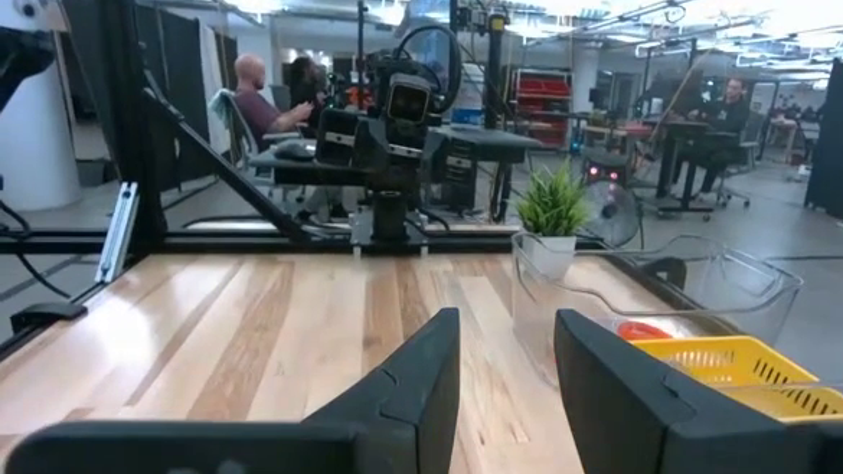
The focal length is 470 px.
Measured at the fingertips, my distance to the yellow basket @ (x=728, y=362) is 0.388 m.
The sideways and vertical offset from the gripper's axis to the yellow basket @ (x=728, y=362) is 0.225 m to the right and 0.187 m down.
